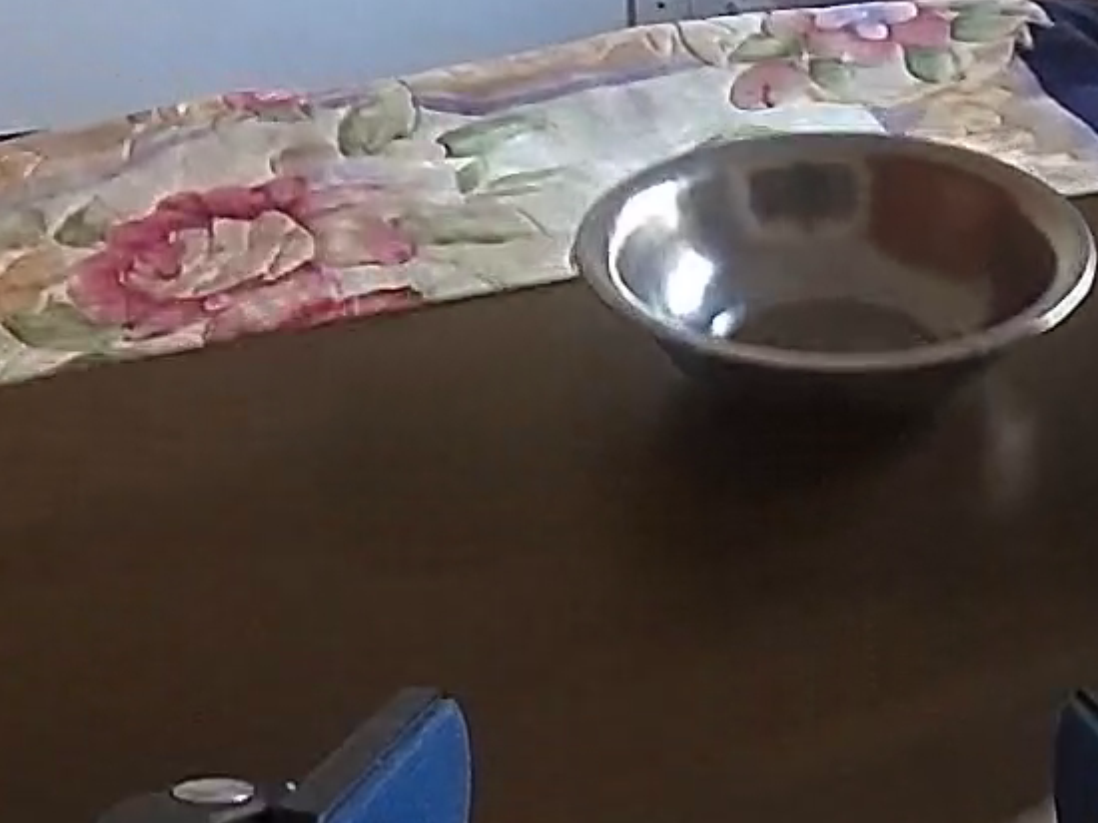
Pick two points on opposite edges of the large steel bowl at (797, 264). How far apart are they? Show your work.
Actual size ≈ 13.2 cm
Opposite edges: (575, 240), (1088, 286)
Size in pixels = √((1088 − 575)² + (286 − 240)²) = 515 px
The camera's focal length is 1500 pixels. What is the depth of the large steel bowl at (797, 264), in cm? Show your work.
Depth = focal length × actual size / size in pixels = 1500 × 13.2 / 515 = 38.4 cm
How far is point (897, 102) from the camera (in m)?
1.277
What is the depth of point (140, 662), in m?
0.300
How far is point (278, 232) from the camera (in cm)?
108.2
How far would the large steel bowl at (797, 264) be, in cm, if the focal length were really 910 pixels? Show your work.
Depth = focal length × actual size / size in pixels = 910 × 13.2 / 515 = 23.3 cm
